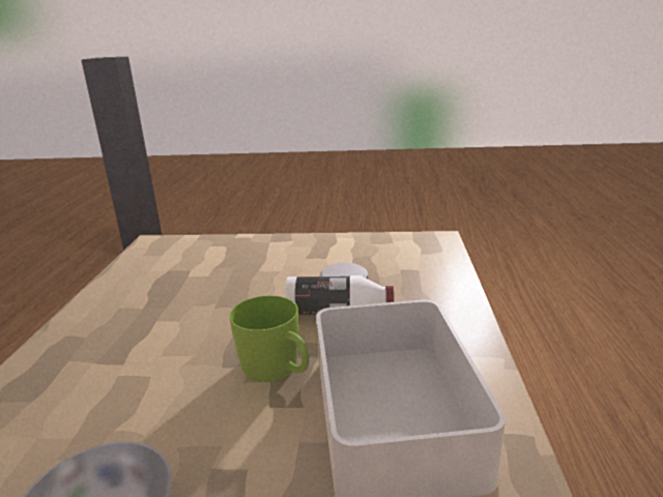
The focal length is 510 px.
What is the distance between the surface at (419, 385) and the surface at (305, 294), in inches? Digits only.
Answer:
9
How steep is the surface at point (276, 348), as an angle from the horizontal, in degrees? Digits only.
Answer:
86
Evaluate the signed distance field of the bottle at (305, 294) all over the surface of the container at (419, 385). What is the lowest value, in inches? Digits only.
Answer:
3
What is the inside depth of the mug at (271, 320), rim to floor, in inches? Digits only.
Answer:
3
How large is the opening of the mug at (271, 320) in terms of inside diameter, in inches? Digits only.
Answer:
3
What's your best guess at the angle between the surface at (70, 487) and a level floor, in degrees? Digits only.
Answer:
54
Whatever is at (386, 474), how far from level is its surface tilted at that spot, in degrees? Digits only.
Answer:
90
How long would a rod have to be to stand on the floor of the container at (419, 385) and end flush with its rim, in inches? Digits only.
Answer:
3
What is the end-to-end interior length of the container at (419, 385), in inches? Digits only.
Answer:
10
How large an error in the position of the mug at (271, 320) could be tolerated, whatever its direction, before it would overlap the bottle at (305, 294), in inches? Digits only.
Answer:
3
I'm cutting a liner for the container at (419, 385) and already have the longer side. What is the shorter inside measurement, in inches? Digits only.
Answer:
6
